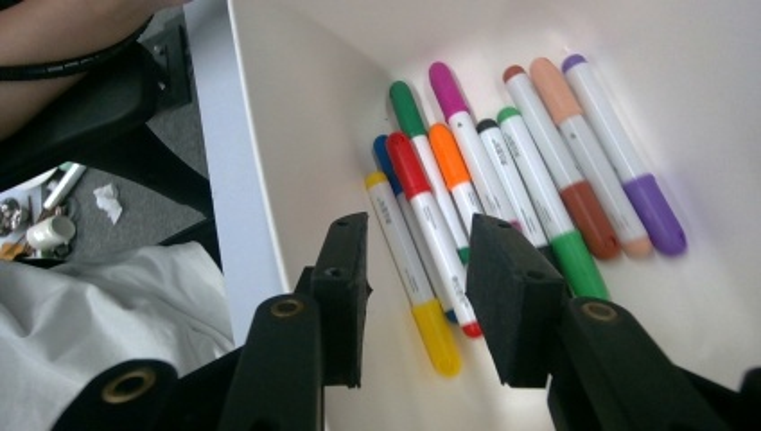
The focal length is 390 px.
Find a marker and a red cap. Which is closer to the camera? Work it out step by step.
Marker: pixel (636, 176), depth: about 21.7 cm
Red cap: pixel (404, 162), depth: about 24.9 cm
Compare the depths: 21.7 < 24.9
Answer: marker
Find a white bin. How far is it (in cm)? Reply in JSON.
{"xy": [672, 51], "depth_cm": 21.3}
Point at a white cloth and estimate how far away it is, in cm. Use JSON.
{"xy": [133, 306], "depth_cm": 35.4}
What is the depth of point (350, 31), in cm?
22.8
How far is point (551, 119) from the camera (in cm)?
24.3
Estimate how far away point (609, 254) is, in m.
0.215
